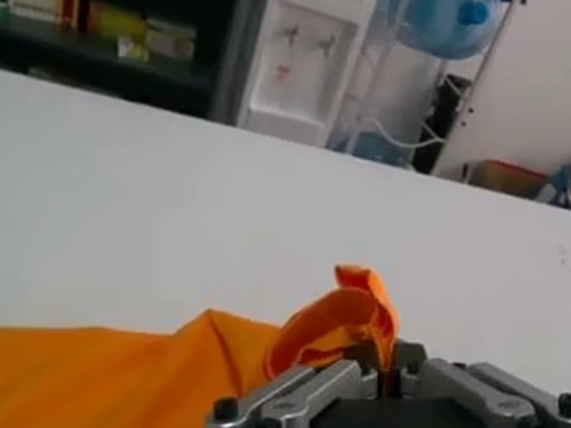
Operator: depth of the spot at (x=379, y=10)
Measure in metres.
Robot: ~1.644 m
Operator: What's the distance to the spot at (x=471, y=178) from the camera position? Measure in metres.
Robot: ~2.247 m
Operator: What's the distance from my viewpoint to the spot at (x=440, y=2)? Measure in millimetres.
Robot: ~1464 mm
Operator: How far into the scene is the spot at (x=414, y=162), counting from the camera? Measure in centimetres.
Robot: ~197.4 cm
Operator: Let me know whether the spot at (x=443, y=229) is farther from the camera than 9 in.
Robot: yes
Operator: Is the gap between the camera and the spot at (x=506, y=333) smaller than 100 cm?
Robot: yes
